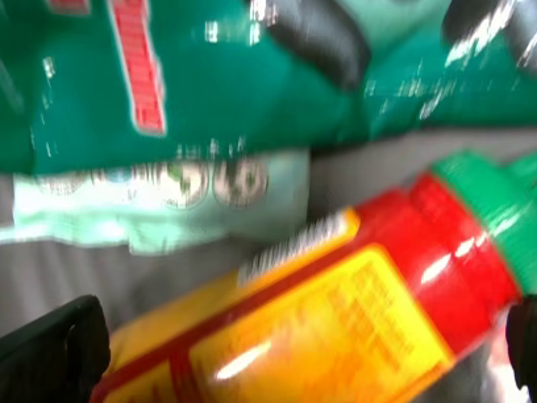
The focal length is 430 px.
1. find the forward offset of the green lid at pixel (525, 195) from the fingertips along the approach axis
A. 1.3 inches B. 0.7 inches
B
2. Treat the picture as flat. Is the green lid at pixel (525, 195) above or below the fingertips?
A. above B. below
A
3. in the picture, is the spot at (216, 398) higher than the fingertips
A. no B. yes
A
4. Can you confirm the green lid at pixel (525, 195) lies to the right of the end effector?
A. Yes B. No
A
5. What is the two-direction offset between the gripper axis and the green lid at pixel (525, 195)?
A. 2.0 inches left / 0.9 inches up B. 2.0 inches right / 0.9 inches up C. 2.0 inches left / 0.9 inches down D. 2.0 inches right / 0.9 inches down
B
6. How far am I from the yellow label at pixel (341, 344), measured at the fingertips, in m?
0.009 meters
